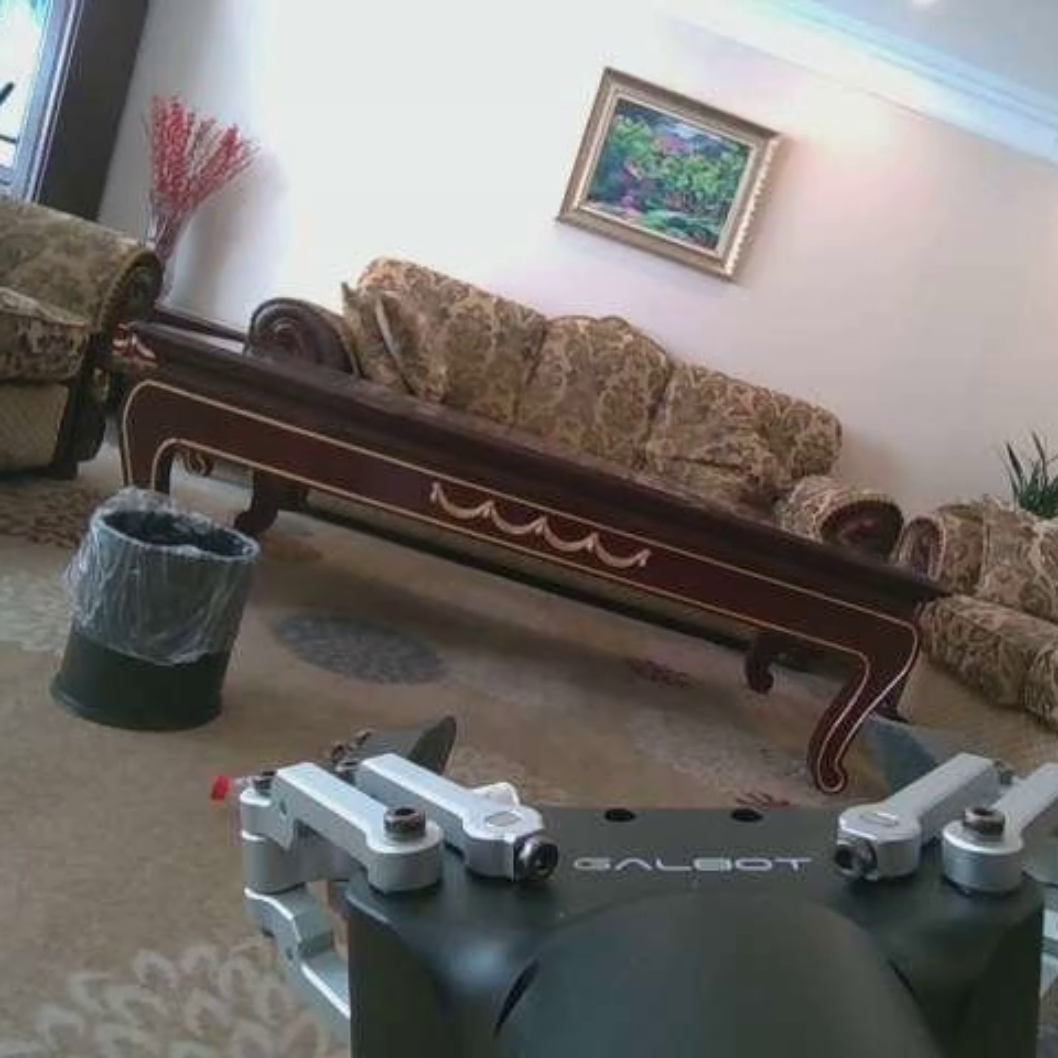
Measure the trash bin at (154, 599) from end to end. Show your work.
Actual size ≈ 33.6 cm
Edge pixels: (122, 726), (177, 508)
Size in the image = √((177 - 122)² + (726 - 508)²) = 225 px
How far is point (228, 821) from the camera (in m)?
1.04
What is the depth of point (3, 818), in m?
0.91
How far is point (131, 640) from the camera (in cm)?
114.2
